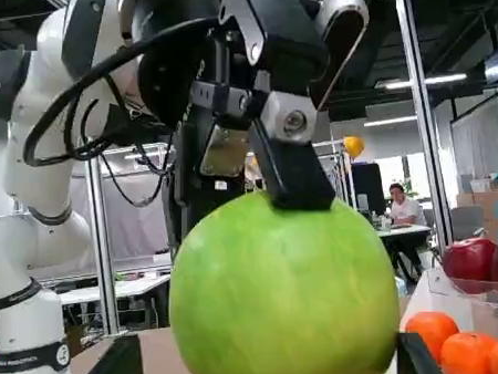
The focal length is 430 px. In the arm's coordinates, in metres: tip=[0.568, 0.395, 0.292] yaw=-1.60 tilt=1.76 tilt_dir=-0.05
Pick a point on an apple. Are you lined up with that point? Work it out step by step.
Apple: pixel (284, 309)
Going straight down, the gripper lands at: (272, 334)
Gap right in the picture ≈ 0.008 m
Gap up in the picture ≈ -0.037 m, after correcting for the viewing angle (in raw pixels, the point is above the landing spot)
Picture right, in the arm's axes = (cos(yaw), sin(yaw)) = (cos(-1.60), sin(-1.60)) = (-0.029, -1.000)
Picture up, in the arm's axes = (-sin(yaw), cos(yaw)) = (1.000, -0.029)
Move = gap right × picture right + gap up × picture up = 0.008 × (-0.029, -1.000) + (-0.037) × (1.000, -0.029) = (-0.037, -0.007) m
New position = tip + move = (0.568, 0.395) + (-0.037, -0.007) = (0.531, 0.388) m
Distance to move = √((-0.037)² + (-0.007)²) = 0.038 m
Lined up (within 0.02 m)? 0.038 ≥ 0.02, so no
